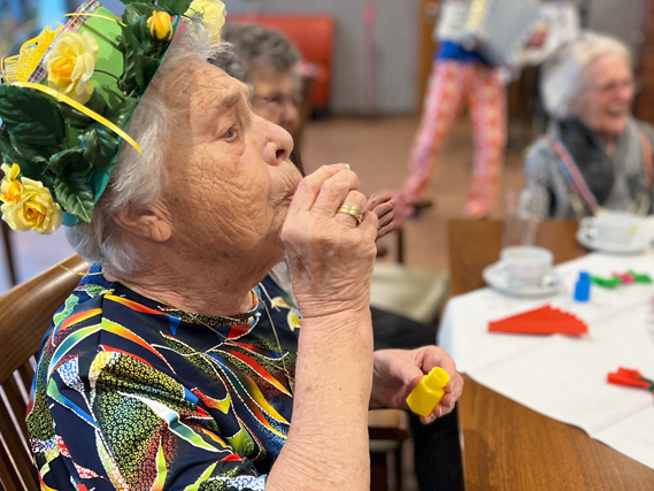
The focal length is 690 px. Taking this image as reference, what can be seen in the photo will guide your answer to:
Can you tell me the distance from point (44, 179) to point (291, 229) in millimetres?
298

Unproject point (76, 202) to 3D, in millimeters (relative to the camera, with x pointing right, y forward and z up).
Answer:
(-291, 805, 49)

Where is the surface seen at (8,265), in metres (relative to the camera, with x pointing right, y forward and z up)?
(-1.32, 2.88, -0.08)

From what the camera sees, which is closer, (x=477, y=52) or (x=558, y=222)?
(x=558, y=222)

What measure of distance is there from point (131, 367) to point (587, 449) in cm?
62

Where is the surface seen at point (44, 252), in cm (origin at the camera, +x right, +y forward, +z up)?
(-168, 412, -4)

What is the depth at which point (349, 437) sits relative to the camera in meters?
0.74

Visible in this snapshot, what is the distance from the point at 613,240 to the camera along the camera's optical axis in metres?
1.69

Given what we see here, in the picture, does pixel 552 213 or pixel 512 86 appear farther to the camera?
pixel 512 86

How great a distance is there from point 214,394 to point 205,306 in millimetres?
129

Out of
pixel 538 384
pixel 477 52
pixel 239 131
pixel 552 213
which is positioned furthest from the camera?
pixel 477 52

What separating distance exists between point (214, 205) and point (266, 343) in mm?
230

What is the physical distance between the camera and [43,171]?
80 centimetres

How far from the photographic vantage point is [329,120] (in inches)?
306

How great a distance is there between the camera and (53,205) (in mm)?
814

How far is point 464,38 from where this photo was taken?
3.57 meters

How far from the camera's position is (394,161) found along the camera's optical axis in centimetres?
590

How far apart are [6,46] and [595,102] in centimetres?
419

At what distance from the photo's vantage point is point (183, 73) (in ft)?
2.84

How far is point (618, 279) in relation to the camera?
4.92 feet

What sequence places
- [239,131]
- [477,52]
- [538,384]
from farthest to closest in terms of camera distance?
[477,52]
[538,384]
[239,131]

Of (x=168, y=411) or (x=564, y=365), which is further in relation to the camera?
(x=564, y=365)

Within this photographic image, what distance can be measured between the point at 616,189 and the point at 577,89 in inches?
14.6
